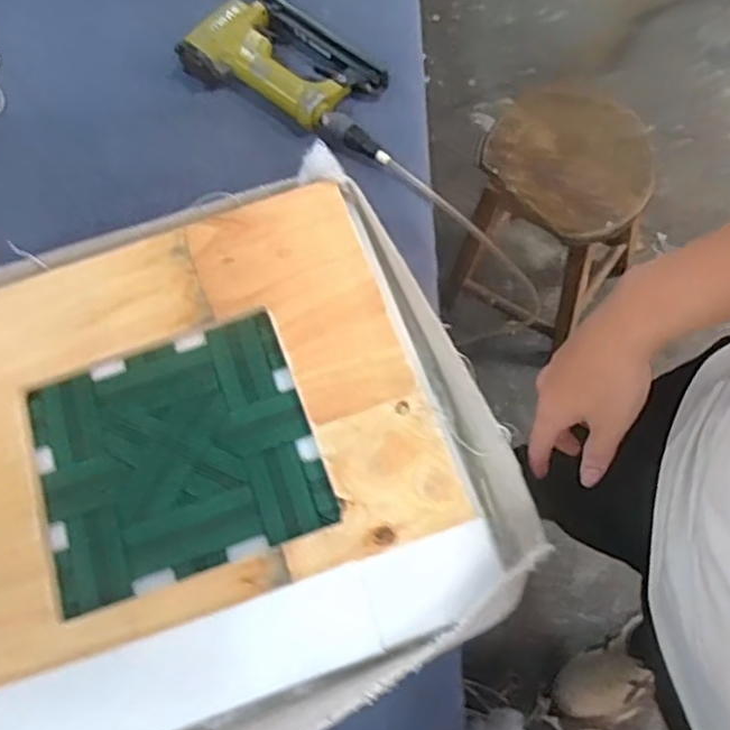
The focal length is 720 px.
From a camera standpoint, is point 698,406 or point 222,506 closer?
point 698,406

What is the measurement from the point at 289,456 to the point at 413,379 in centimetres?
12.5

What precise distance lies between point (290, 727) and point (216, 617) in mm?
101

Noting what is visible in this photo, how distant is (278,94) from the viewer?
0.81 metres

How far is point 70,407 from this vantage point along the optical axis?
655mm

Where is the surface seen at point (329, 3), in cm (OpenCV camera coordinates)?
(-4.1, -42.2, 86.1)

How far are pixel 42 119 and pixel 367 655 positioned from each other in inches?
27.97

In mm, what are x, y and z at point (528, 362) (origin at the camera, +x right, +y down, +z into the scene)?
(355, -3, 1538)

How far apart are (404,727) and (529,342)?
41.27 inches

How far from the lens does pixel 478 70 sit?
6.055 ft

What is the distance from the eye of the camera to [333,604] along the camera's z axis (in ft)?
1.81

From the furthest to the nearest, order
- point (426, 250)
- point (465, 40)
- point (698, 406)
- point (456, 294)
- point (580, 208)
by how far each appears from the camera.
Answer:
1. point (465, 40)
2. point (456, 294)
3. point (580, 208)
4. point (426, 250)
5. point (698, 406)

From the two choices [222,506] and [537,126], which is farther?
[537,126]

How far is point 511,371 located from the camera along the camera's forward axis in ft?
5.00

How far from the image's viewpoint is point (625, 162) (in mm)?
1165

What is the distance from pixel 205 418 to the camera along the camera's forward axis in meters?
0.64

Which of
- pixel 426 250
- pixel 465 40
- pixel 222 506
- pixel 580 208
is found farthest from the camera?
pixel 465 40

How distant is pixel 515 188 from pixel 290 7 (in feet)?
1.57

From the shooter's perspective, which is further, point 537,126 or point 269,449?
point 537,126

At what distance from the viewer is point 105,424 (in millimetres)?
648

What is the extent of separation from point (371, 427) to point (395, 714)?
0.25 meters

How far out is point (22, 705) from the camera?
0.55 metres

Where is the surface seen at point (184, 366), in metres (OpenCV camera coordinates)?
(-0.162, 0.002, 0.654)
